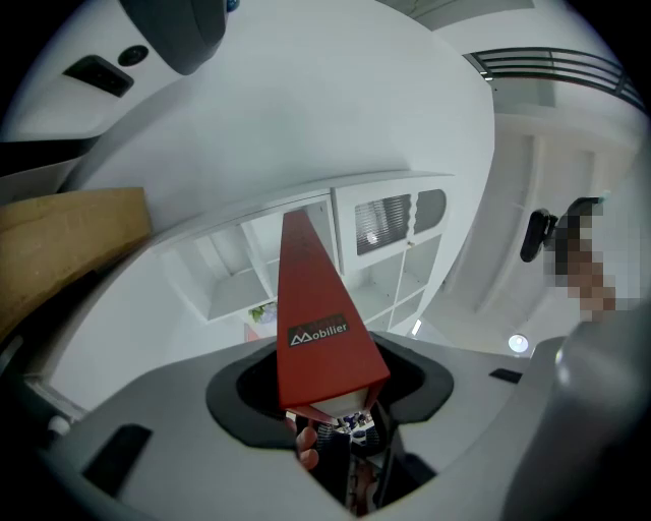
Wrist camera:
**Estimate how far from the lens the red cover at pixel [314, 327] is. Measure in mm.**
89 mm, roughly.

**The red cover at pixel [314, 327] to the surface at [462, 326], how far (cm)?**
I'd say 537.0 cm.

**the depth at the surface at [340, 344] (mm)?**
Depth: 78 mm.

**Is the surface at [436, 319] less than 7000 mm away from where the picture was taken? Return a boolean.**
true

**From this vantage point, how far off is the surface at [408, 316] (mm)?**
That's 1040 mm.

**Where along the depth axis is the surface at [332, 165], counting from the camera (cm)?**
Roughly 53.8 cm.

